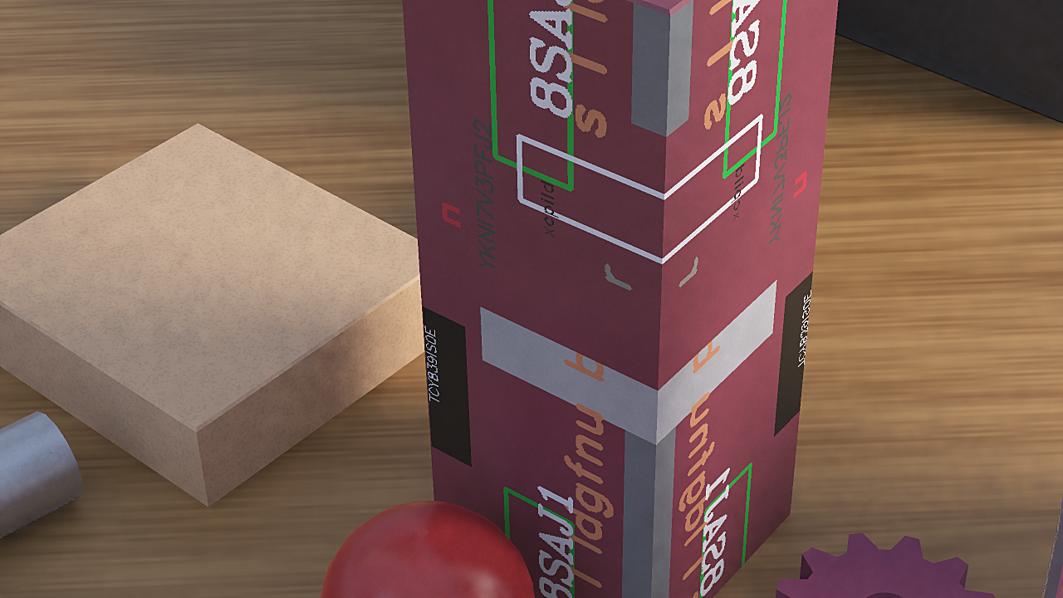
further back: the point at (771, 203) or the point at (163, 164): point at (163, 164)
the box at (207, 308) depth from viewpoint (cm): 57.5
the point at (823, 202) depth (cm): 66.3
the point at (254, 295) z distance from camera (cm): 58.0
